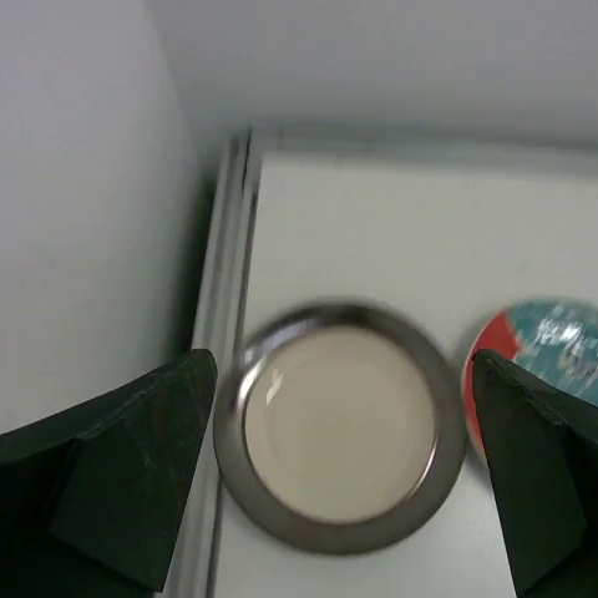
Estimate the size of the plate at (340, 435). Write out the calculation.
Physical size ≈ 22.3 cm
Edges: (340, 303), (340, 553)
Size in pixels = 553 − 303 = 250 px
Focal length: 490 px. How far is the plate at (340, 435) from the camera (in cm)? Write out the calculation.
Depth = focal length × physical size ÷ size in pixels = 490 × 22.3 ÷ 250 = 43.7 cm
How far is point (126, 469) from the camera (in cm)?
9.3
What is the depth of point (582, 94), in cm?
56.5
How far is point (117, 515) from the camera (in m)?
0.090
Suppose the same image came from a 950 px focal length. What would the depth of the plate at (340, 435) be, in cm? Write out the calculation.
Depth = focal length × physical size ÷ size in pixels = 950 × 22.3 ÷ 250 = 84.7 cm
